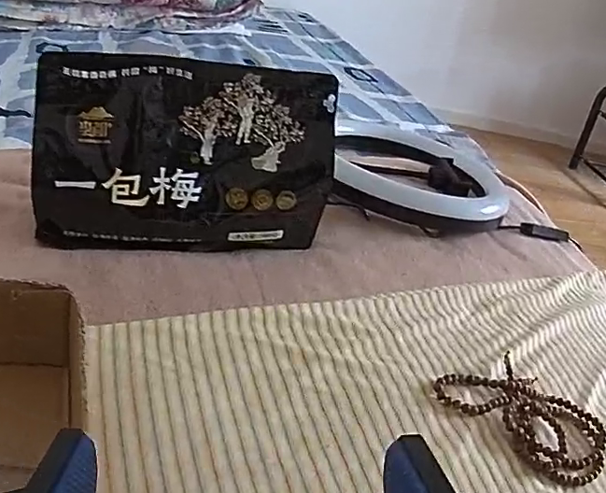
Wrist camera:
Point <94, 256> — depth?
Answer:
425mm
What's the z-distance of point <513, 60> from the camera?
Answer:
1952mm
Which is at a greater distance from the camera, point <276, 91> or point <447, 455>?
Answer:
point <276, 91>
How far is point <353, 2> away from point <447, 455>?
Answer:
1610mm
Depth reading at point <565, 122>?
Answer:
2170mm
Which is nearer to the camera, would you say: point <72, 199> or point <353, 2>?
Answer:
point <72, 199>
